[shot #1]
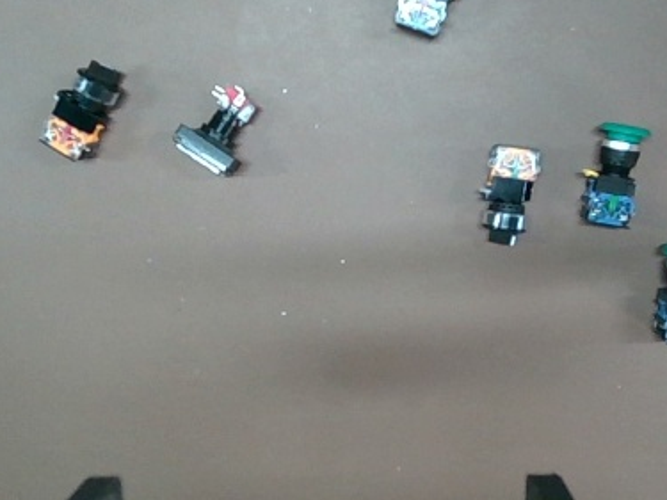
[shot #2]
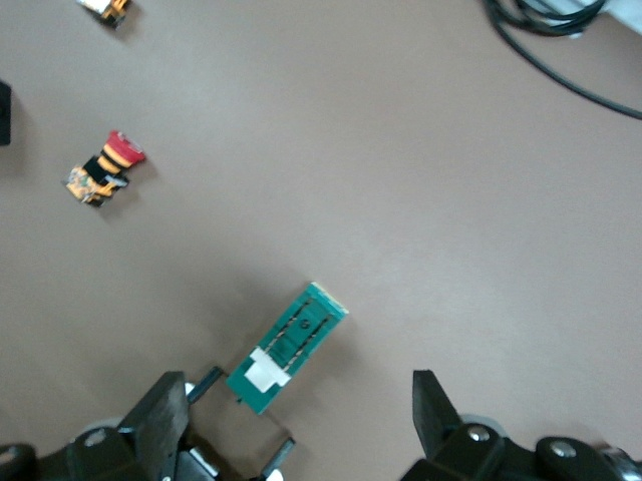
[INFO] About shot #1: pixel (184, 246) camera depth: 584 mm
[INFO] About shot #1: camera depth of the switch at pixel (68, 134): 550 mm
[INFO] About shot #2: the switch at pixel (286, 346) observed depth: 342 mm
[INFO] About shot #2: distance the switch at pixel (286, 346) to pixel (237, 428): 103 mm
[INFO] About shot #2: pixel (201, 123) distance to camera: 410 mm
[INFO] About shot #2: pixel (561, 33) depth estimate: 385 mm
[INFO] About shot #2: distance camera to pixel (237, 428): 368 mm
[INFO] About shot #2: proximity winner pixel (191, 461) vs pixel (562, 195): pixel (191, 461)
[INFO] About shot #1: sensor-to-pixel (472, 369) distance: 580 mm
